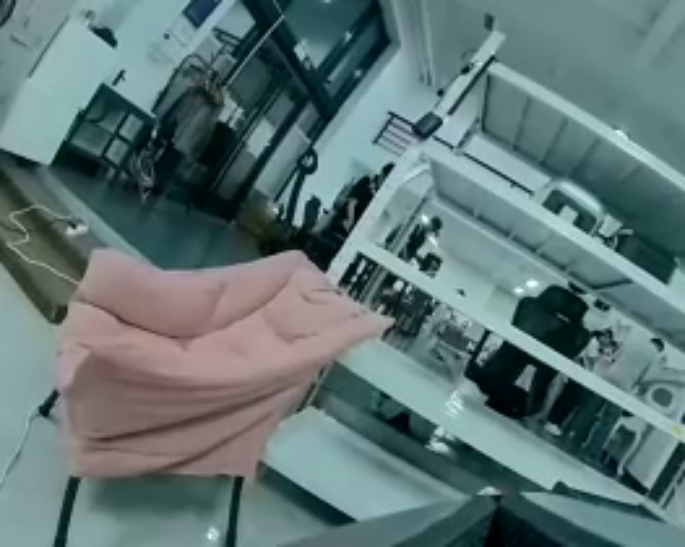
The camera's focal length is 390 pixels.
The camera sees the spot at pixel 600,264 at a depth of 1.29 metres.
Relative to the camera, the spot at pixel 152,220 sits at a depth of 4.01 metres.
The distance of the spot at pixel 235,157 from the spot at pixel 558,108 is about 5.25 metres.
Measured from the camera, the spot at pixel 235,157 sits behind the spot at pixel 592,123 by 4.64 metres.
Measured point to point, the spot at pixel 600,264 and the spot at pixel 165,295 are 1.55 metres apart.
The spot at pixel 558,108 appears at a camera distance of 1.28 metres.
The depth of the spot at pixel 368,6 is 6.50 metres.
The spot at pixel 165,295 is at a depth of 1.32 metres.
